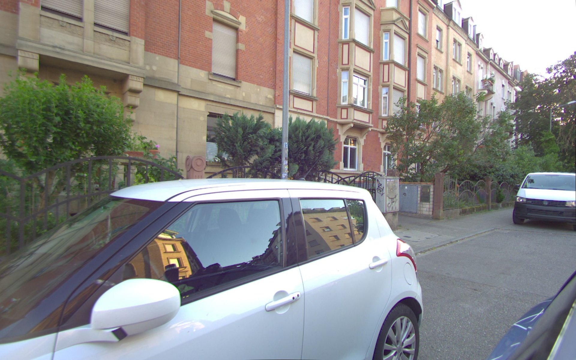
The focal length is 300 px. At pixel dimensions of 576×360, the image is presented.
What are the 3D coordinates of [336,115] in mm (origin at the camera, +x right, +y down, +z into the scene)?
(2938, -3292, 16669)

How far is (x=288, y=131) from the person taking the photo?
6.03 metres

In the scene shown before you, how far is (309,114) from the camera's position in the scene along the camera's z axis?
1506 cm

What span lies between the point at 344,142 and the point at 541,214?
39.2ft

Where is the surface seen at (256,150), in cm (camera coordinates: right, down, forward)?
(-54, -49, 582)

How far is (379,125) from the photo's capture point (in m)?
19.5

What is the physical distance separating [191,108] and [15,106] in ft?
25.8

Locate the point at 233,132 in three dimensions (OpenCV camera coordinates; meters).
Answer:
(-0.98, -0.82, 5.76)

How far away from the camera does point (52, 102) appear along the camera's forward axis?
3654 millimetres

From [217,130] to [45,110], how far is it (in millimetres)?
2873

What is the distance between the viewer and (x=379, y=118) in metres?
19.5

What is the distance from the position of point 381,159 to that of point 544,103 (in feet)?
72.9

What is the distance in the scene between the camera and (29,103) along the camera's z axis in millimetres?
3553

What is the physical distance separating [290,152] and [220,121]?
1.62 metres

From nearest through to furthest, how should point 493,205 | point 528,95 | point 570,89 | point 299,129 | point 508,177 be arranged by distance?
point 299,129, point 493,205, point 508,177, point 570,89, point 528,95

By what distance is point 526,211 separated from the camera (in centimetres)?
1059

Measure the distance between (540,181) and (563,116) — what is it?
24384mm

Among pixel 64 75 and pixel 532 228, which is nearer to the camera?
pixel 64 75

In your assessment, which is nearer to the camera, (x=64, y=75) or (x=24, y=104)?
(x=24, y=104)

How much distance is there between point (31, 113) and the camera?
349cm

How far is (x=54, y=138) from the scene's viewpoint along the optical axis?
3.85 m

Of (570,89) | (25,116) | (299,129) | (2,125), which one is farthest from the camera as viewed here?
(570,89)
